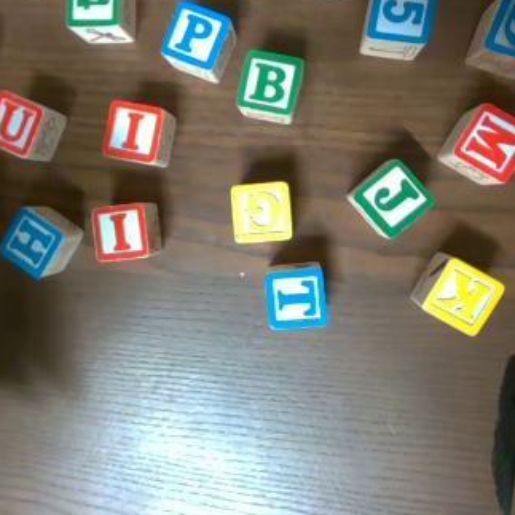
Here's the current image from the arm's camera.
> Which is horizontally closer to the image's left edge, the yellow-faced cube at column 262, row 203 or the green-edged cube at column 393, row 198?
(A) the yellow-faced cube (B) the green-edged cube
A
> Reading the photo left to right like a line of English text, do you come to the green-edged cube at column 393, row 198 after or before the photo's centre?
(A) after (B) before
A
